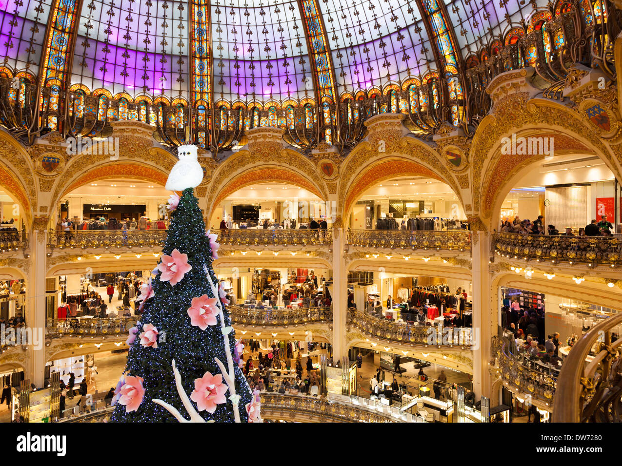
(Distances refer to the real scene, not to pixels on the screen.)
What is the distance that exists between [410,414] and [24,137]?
21.3 metres

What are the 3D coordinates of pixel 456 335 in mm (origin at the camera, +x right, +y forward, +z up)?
(6539, 17639, -4584)

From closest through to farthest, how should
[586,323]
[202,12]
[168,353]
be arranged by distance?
[168,353] → [586,323] → [202,12]

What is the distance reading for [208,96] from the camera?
21.4 meters

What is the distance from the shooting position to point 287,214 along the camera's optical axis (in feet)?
102

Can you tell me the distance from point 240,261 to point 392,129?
37.4 ft

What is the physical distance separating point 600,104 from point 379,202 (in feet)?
58.7

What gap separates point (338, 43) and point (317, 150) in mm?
5475

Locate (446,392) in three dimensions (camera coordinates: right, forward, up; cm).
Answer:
(615, 1792, -726)

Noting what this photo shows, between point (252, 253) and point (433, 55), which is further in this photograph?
point (252, 253)

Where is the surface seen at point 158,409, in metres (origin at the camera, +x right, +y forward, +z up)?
(-2.18, 5.58, -2.52)

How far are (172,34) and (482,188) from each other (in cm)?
1702

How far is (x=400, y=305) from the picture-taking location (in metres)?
22.2

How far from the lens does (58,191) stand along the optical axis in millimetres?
19382

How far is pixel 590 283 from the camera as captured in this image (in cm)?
1307

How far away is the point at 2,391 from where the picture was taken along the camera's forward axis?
810 inches

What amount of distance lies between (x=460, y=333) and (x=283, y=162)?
41.9 feet

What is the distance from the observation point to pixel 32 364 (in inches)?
736

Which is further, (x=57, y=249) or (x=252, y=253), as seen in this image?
(x=252, y=253)

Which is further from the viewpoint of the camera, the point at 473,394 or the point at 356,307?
the point at 356,307

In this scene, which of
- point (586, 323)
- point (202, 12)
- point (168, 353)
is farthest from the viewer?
point (202, 12)

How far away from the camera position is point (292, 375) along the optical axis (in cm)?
2098

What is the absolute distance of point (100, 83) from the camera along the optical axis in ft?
65.7
